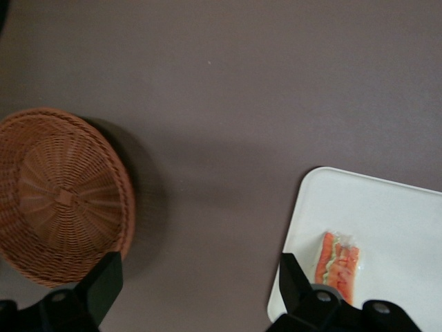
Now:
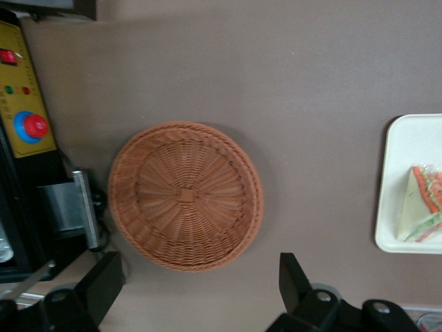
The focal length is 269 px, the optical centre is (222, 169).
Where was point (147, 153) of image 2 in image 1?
[32, 138]
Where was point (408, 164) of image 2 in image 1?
[322, 228]
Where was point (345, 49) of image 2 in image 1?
[270, 71]
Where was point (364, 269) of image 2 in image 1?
out of view
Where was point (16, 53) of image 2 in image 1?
out of view
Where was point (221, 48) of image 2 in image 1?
[132, 39]
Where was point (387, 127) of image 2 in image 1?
[303, 176]
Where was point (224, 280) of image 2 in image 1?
hidden
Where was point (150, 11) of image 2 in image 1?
out of view
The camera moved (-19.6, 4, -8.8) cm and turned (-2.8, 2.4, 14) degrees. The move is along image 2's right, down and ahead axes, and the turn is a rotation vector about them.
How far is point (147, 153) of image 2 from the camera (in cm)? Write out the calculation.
In image 1: (32, 138)
Lens distortion: small
Corrected for the turn = (32, 138) rotated by (2.8, -2.4, -14) degrees = (11, 174)
Parallax in x = 11 - 147 = -136 px
Pixels from centre = 11 - 222 = -211 px
Depth = (focal length × move right - pixels from centre × move ahead) / parallax = (269 × (-19.6) - (-211) × (-8.8)) / (-136) = (-5272.4 - 1856.8) / (-136) = -7129.2 / (-136) = 52.4 cm
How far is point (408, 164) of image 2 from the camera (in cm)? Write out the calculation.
In image 1: (322, 228)
Lens distortion: small
Corrected for the turn = (322, 228) rotated by (2.8, -2.4, -14) degrees = (318, 190)
Parallax in x = 318 - 408 = -90 px
Pixels from centre = 318 - 222 = 96 px
Depth = (focal length × move right - pixels from centre × move ahead) / parallax = (269 × (-19.6) - 96 × (-8.8)) / (-90) = (-5272.4 - (-844.8)) / (-90) = -4427.6 / (-90) = 49.2 cm
